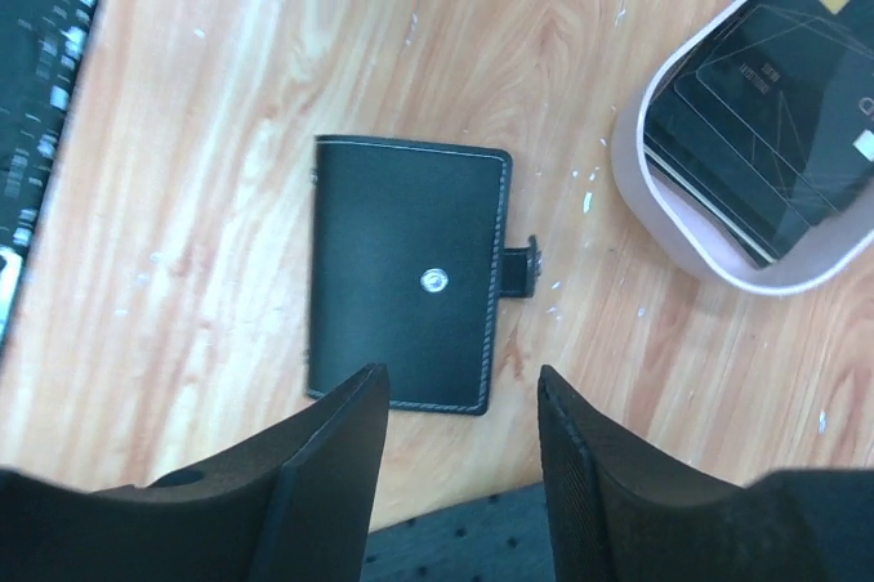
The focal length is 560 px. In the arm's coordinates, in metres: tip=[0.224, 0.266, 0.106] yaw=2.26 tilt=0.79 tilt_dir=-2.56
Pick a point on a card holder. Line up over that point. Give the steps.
Card holder: pixel (414, 269)
Spot straight below the gripper: (446, 340)
Offset right in the image ≈ -0.012 m
Offset up in the image ≈ 0.028 m
Image right, in the arm's axes = (cos(yaw), sin(yaw)) = (cos(2.26), sin(2.26)) = (-0.636, 0.772)
Image up, in the arm's axes = (-sin(yaw), cos(yaw)) = (-0.772, -0.636)
Move = offset right · image right + offset up · image up = -0.012 · (-0.636, 0.772) + 0.028 · (-0.772, -0.636) = (-0.014, -0.027) m
Goal = tip + move = (0.224, 0.266) + (-0.014, -0.027) = (0.210, 0.239) m
Length of the move = √((-0.014)² + (-0.027)²) = 0.030 m
Already lined up (within 0.02 m)? 0.030 ≥ 0.02, so no
